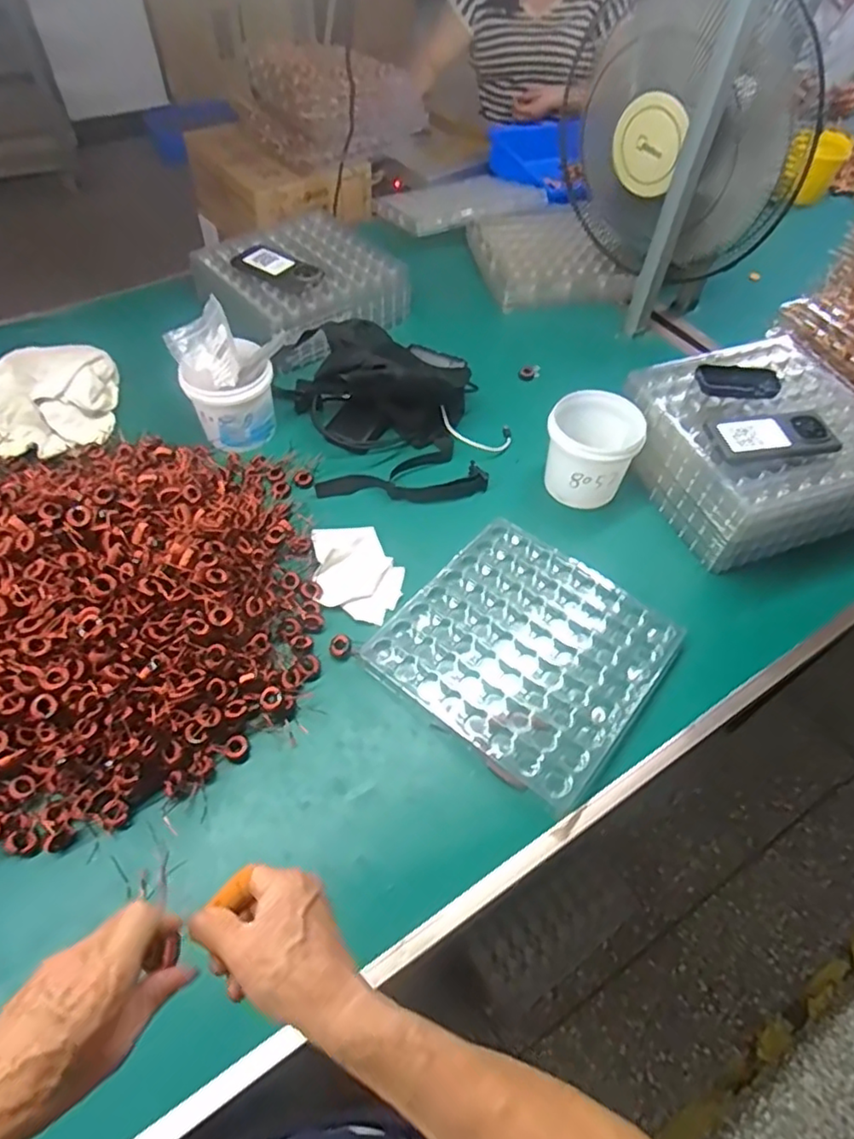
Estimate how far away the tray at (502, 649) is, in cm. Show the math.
Edge pixels: (411, 597), (620, 742)
Real span ≈ 30.8 cm
Apparent span = √((620 - 411)² + (742 - 597)²) = 254 px
Focal length ≈ 620 px
Depth = focal length × real span / apparent span = 620 × 30.8 / 254 = 75.2 cm
